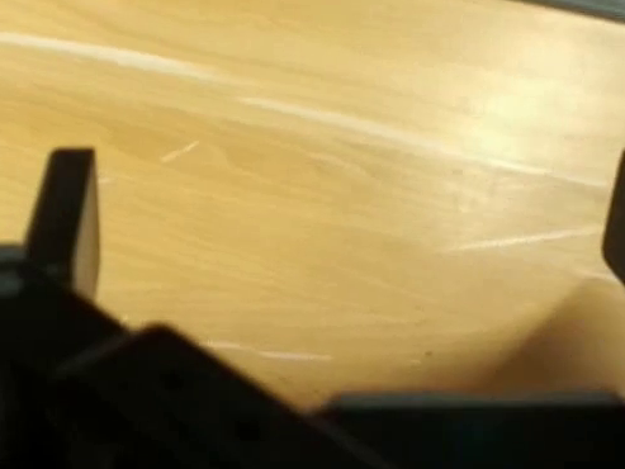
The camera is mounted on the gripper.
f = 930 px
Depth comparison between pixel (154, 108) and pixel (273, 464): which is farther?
pixel (154, 108)
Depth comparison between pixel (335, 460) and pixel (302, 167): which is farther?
pixel (302, 167)
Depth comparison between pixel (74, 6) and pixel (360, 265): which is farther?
pixel (360, 265)
